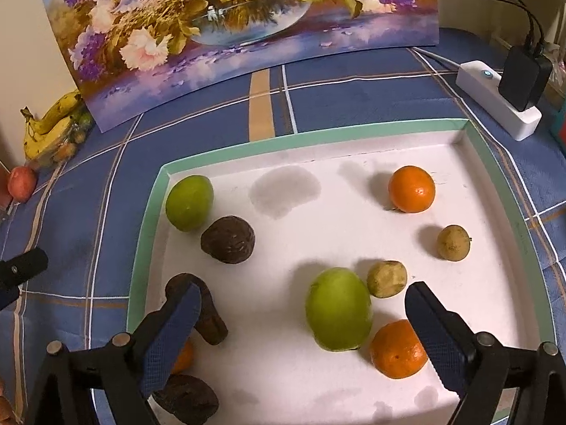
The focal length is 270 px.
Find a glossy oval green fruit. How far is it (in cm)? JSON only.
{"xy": [339, 302], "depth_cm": 13.3}
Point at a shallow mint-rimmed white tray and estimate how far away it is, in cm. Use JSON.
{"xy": [310, 193], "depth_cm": 21.4}
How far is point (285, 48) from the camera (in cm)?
31.8
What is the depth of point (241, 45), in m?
0.307
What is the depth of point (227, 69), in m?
0.329
